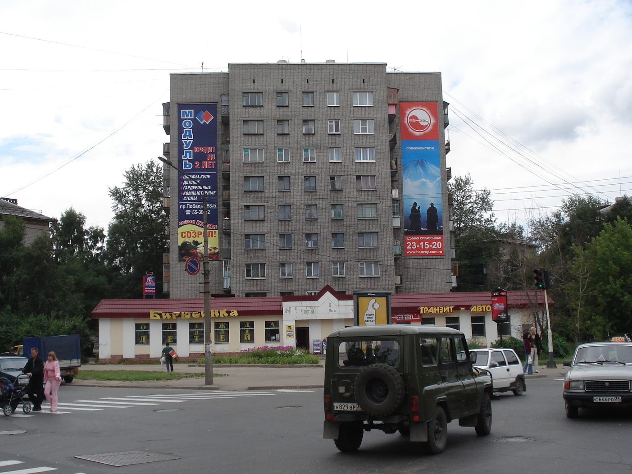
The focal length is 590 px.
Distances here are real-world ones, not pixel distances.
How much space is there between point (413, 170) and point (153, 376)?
35988 mm

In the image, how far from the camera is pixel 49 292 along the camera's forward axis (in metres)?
55.2

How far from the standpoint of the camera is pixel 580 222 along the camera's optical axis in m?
62.8

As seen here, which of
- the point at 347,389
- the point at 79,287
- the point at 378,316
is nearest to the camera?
the point at 347,389

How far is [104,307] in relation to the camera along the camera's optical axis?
4697 cm

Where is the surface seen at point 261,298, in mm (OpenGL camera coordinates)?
(-4506, -5084, -49428)

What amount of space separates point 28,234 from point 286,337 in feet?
123

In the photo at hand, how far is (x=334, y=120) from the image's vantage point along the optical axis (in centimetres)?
5741

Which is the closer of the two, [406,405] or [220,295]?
[406,405]

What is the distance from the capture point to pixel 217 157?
184ft

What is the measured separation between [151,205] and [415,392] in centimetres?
6650

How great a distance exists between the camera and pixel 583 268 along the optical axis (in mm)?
41191

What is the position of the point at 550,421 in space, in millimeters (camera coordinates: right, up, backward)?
(4996, -3926, -12608)

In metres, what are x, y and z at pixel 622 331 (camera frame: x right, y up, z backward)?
(20.72, -6.37, -40.02)

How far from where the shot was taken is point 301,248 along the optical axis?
55.7m

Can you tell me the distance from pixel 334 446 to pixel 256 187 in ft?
153

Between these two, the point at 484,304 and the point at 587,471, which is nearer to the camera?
the point at 587,471

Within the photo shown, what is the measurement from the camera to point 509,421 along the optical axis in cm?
1290

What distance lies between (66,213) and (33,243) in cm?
1922

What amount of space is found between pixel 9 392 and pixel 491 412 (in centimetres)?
1299

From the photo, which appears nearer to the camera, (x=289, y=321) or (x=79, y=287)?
(x=289, y=321)

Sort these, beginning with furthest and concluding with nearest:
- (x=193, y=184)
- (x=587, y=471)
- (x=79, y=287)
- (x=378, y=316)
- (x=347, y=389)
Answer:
(x=79, y=287) > (x=193, y=184) > (x=378, y=316) > (x=347, y=389) > (x=587, y=471)

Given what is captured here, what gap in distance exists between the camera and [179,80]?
57.1 metres
